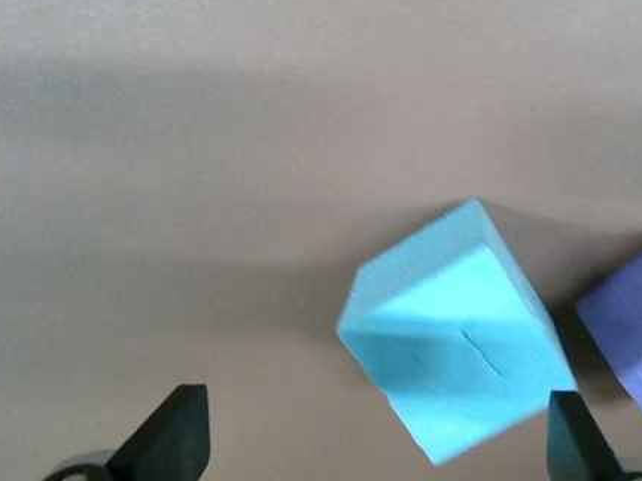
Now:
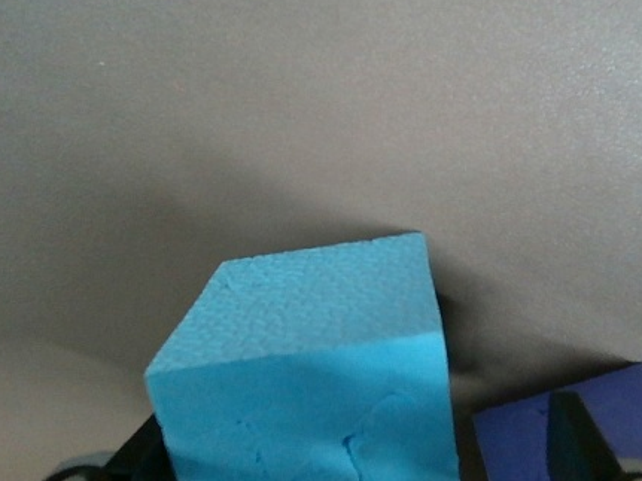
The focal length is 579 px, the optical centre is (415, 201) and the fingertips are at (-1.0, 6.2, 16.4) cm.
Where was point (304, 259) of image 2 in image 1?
[406, 244]
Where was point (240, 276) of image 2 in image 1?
[371, 270]
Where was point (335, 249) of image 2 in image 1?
[423, 230]
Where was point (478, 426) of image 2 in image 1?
[579, 310]
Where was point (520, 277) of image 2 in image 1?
[564, 201]
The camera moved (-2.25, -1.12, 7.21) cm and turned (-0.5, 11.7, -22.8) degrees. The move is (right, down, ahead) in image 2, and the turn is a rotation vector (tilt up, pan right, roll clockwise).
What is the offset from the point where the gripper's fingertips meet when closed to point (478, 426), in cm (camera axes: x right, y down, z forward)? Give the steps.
Same point in image 1: (579, 310)
Lens distortion: small
Corrected for the turn = (579, 310) rotated by (0.5, -11.7, 22.8) degrees = (408, 333)
Parallax in y = 333 - 426 = -93 px
Pixels from centre = 333 - 201 = 132 px
Depth = (focal length · move down - pixels from centre · move ahead) / parallax = (579 · (-1.12) - 132 · 7.21) / (-93) = (-648.48 - 951.72) / (-93) = -1600.2 / (-93) = 17.2 cm
Right of the camera = (x - centre x) · depth / focal length = (478 - 415) · 17.2 / 579 = 1.9 cm
Down from the camera = (y - centre y) · depth / focal length = (426 - 201) · 17.2 / 579 = 6.7 cm
Offset = (right, down, depth) - fingertips = (1.9, 6.7, 17.2) - (-1.0, 6.2, 16.4) = (2.9, 0.5, 0.8) cm
Between the fingers? maybe
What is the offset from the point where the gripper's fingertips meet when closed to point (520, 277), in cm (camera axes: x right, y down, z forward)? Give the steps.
Same point in image 1: (564, 201)
Lens distortion: small
Corrected for the turn = (564, 201) rotated by (0.5, -11.7, 22.8) degrees = (435, 229)
Parallax in x = 435 - 520 = -85 px
Pixels from centre = 435 - 415 = 20 px
Depth = (focal length · move right - pixels from centre · move ahead) / parallax = (579 · (-2.25) - 20 · 7.21) / (-85) = (-1302.75 - 144.2) / (-85) = -1446.95 / (-85) = 17.0 cm
Right of the camera = (x - centre x) · depth / focal length = (520 - 415) · 17.0 / 579 = 3.1 cm
Down from the camera = (y - centre y) · depth / focal length = (277 - 201) · 17.0 / 579 = 2.2 cm
Offset = (right, down, depth) - fingertips = (3.1, 2.2, 17.0) - (-1.0, 6.2, 16.4) = (4.1, -4.0, 0.6) cm
Between the fingers? no
